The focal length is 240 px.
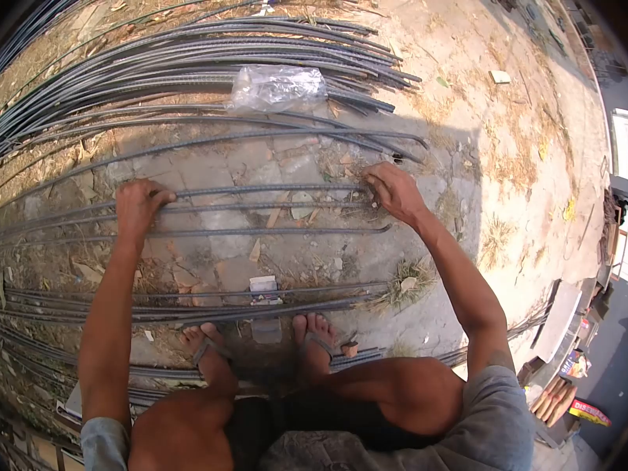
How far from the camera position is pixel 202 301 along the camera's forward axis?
49.1 centimetres

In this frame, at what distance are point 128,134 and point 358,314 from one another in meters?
0.730

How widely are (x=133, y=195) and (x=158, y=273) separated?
0.210 m

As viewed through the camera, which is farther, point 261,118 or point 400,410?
point 261,118

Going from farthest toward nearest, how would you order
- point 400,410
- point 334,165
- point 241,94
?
point 334,165 > point 241,94 > point 400,410

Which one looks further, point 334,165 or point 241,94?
point 334,165

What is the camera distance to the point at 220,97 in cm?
42.9

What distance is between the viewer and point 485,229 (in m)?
0.653

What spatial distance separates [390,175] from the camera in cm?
43.8

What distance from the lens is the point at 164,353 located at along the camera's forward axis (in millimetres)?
502

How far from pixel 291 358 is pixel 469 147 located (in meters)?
0.787

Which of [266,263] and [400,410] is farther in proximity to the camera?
[266,263]

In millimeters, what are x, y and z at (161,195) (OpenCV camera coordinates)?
(-298, -83, 401)

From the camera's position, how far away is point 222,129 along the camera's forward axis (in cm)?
44.3

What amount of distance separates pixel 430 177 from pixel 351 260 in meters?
0.298

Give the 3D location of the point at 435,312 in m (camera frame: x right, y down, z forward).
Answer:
(0.402, 0.247, 0.691)

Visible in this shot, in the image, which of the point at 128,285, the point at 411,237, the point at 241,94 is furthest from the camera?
the point at 411,237

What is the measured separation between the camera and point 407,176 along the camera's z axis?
0.441 metres

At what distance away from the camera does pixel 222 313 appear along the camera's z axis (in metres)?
0.484

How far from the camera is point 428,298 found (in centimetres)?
66.8

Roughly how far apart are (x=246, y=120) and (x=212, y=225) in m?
0.230

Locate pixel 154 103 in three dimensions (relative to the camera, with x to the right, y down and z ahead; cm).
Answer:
(-34.6, -29.9, 38.5)

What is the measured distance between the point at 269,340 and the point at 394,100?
0.677 metres
